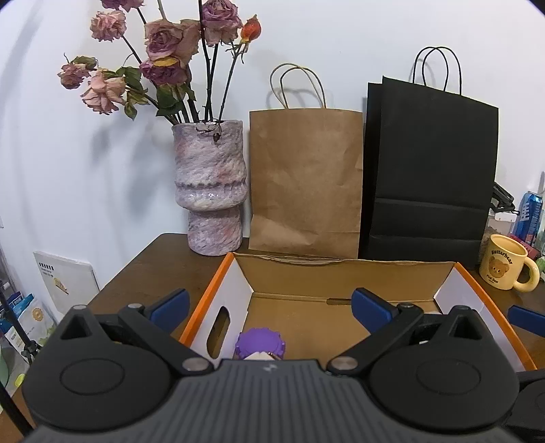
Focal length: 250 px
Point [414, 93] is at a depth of 32 centimeters.
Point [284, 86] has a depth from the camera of 44 centimeters.
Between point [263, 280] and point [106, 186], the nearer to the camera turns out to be point [263, 280].
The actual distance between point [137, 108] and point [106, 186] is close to 23 centimeters.
